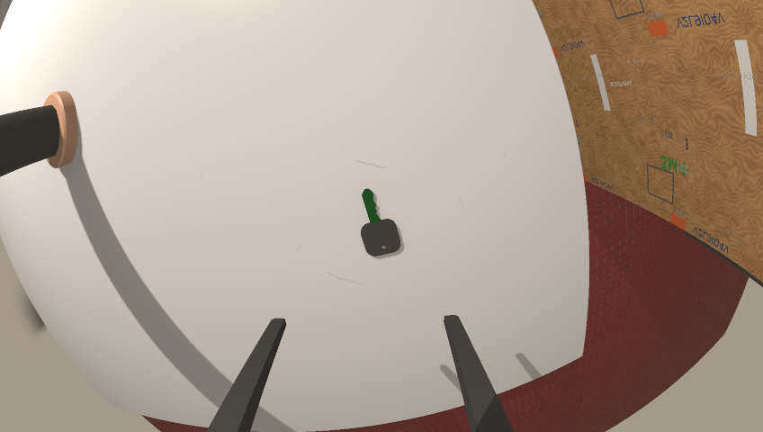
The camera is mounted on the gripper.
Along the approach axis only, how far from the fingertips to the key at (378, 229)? 9.3 cm
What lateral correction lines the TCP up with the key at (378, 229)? right 0.6 cm
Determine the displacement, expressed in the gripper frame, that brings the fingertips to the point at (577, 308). right 20.8 cm; down 8.8 cm; forward 9.2 cm
